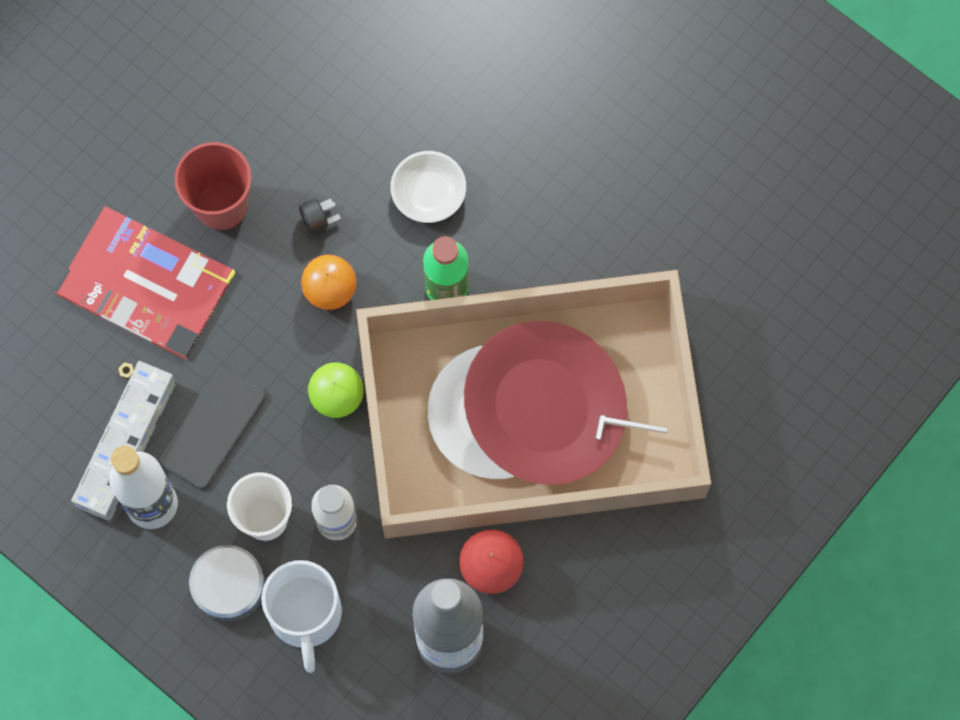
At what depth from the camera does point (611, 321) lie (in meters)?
2.95

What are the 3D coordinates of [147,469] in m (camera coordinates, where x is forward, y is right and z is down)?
(2.731, -0.370, 0.122)

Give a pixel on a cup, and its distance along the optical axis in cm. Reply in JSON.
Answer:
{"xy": [260, 505], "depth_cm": 289.2}

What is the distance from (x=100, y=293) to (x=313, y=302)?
26.0cm

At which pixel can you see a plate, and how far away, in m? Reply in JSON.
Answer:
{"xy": [544, 402], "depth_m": 2.899}

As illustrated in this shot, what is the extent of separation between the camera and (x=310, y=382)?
289.3cm

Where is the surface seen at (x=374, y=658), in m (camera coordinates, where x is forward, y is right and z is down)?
(2.847, -0.122, 0.346)

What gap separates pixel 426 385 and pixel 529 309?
15.3cm

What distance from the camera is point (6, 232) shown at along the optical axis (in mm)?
2988

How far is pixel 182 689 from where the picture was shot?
2.84 meters

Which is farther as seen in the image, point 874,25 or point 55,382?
point 874,25

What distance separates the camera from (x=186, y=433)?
114.62 inches

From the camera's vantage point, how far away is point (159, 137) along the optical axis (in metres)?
3.02

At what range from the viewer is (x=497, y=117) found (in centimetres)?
302.7

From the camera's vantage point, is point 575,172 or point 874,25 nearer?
point 575,172

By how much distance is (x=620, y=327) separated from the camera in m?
2.95

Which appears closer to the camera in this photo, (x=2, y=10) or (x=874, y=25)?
(x=2, y=10)

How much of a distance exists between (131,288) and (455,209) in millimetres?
402

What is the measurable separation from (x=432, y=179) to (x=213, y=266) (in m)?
0.29
